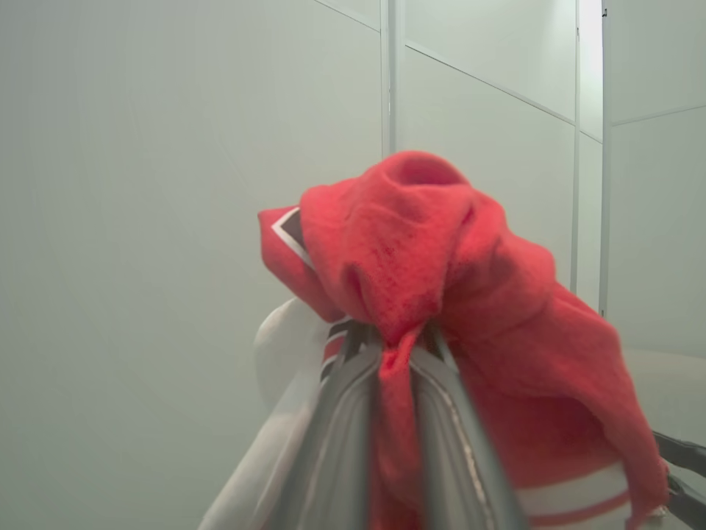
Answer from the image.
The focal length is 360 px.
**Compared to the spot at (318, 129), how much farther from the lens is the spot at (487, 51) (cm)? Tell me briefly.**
20.4 centimetres more distance.

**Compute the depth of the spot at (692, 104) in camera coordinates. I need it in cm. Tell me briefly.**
The depth is 75.5 centimetres.

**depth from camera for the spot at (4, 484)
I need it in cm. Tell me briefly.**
Close to 48.2 centimetres.

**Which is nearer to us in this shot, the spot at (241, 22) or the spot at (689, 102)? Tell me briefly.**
The closer one is the spot at (241, 22).

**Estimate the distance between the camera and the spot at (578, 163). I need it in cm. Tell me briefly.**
Around 116.5 centimetres.

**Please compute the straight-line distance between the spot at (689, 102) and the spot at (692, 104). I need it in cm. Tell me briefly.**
Approximately 0.9 centimetres.

